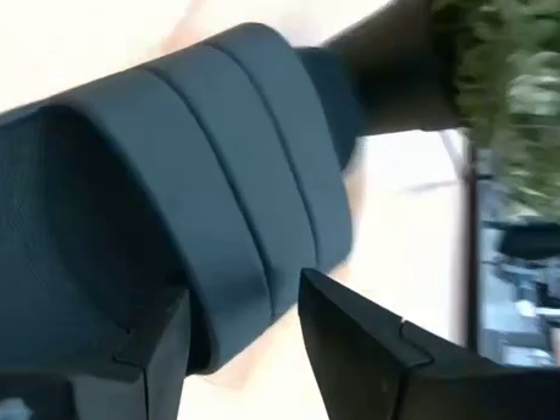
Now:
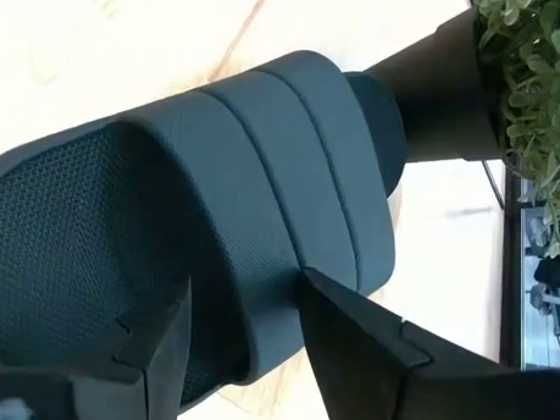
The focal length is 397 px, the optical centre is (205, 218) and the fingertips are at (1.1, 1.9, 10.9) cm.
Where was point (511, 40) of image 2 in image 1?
[463, 9]
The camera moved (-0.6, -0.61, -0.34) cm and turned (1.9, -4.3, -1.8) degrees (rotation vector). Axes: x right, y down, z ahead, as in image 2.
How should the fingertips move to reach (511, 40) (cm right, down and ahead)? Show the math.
Same point in image 1: (463, 9)
Lens distortion: small
Corrected for the turn = (463, 9) rotated by (-1.9, 4.3, 1.8) degrees = (509, 24)
Shift in y = 24 - 40 = -16 px
Pixels from centre = 24 - 218 = -194 px
Depth = (focal length * move down - pixels from centre * move ahead) / shift = (397 * (-0.61) - (-194) * (-0.34)) / (-16) = (-242.17 - 65.96) / (-16) = -308.13 / (-16) = 19.3 cm
Right of the camera: about 15.1 cm
Down from the camera: about -8.7 cm
From the fingertips = (right, down, depth) - fingertips = (15.1, -8.7, 19.3) - (1.1, 1.9, 10.9) = (14.0, -10.6, 8.4) cm
Would closing now pinch that exact spot? no
